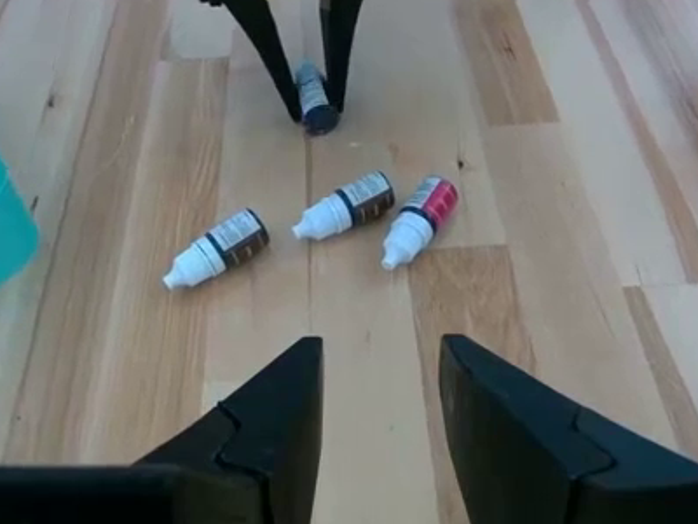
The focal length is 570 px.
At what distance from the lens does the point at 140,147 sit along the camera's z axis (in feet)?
0.974

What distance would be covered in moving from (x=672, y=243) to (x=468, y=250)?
0.298ft

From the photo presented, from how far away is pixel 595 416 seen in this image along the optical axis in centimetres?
7.2

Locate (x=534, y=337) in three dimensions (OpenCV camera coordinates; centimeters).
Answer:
(7.6, 3.1, 23.2)

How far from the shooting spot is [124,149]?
29.6 centimetres

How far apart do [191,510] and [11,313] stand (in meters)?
0.250

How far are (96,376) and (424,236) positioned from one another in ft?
0.488

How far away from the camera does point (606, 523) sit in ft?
0.175

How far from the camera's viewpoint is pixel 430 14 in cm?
34.8

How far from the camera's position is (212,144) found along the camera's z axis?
11.65 inches

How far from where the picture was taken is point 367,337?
23.4 centimetres

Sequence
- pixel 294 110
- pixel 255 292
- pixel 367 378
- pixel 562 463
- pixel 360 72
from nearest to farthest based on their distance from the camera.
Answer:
pixel 562 463 → pixel 367 378 → pixel 255 292 → pixel 294 110 → pixel 360 72

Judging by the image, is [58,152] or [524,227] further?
[58,152]

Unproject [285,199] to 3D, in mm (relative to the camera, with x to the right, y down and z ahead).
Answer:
(-31, -30, 275)

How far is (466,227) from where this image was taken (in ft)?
0.862

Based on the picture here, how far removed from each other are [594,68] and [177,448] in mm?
325

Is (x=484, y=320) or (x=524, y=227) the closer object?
(x=484, y=320)

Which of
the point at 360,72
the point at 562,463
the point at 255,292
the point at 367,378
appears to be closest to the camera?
the point at 562,463

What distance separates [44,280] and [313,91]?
0.158 metres

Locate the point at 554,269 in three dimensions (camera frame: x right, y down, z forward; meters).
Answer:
(0.089, 0.003, 0.249)

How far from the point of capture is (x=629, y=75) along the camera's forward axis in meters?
0.314

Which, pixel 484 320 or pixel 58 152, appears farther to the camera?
pixel 58 152

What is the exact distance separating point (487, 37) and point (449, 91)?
5.3 cm
